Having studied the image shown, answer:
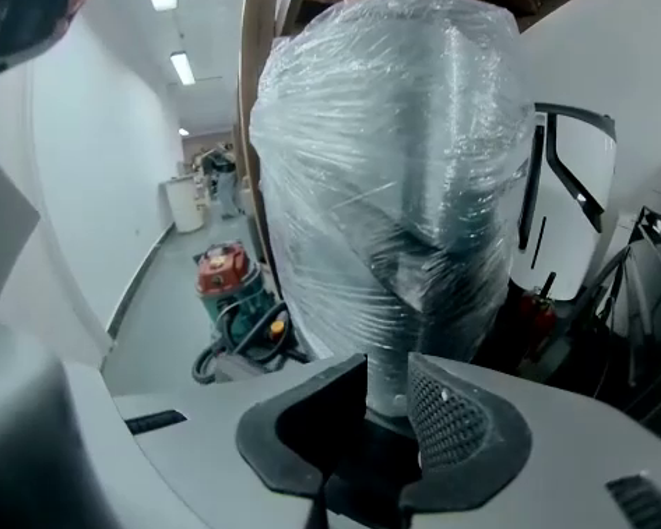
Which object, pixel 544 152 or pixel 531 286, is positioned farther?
pixel 531 286

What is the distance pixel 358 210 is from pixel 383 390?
1.203 feet

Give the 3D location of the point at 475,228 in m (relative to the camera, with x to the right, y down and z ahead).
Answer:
(0.202, -0.051, 0.248)

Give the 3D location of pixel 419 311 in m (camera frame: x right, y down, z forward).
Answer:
(0.130, 0.072, 0.289)

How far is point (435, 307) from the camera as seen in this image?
287mm

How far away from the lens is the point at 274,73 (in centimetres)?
34.2

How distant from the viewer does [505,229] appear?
311 millimetres

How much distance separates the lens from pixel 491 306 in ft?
1.188

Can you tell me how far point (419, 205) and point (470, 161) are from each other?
86mm

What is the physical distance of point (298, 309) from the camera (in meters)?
0.594

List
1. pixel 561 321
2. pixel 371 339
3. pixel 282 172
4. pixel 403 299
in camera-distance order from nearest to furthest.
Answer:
pixel 403 299, pixel 371 339, pixel 282 172, pixel 561 321

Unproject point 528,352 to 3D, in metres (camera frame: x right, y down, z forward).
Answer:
(0.606, 0.296, 0.458)

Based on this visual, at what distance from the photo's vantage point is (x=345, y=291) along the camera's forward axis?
0.360 metres

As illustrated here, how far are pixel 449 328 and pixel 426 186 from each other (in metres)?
0.242

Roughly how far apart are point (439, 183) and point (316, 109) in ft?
0.707

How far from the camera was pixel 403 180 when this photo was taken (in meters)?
0.234

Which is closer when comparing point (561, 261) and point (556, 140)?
point (556, 140)

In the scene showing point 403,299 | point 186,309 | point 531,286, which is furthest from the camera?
point 186,309

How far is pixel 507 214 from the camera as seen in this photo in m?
0.293

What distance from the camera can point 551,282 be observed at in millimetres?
407

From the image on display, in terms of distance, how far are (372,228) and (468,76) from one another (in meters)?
0.232

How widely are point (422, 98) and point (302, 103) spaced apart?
0.204 metres

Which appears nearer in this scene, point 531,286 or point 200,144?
point 531,286
